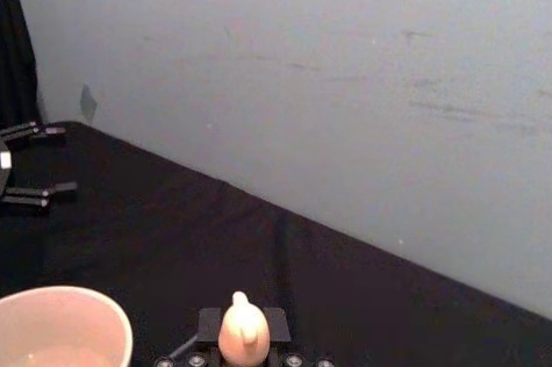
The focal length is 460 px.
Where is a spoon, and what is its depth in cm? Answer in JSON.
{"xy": [242, 332], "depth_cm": 13.6}
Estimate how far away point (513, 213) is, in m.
0.38
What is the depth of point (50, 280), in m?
0.46
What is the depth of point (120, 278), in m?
0.46
